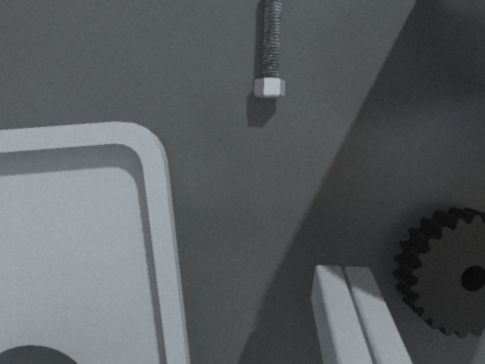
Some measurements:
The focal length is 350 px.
| the bolt at (271, 53) forward distance from tips along the approach axis (centimeters) | 4.0 |
| claw alignment to the bolt at (271, 53) (centimeters) | left by 2.2, up by 6.3 |
| side offset from the jaws to the gear at (442, 269) (centimeters) | right by 4.4 |
| required lateral move for the tray at (90, 245) | left |
| the surface at (120, 300) gripper-relative location (centimeters) | left by 7.6, down by 2.3, forward by 1.3 |
| the gear at (442, 269) distance along gripper axis (centimeters) | 2.1 |
| jaw alignment to the surface at (376, 200) (centimeters) | right by 2.1, up by 0.9 |
| axial distance tip to the tray at (90, 245) (centimeters) | 1.7 |
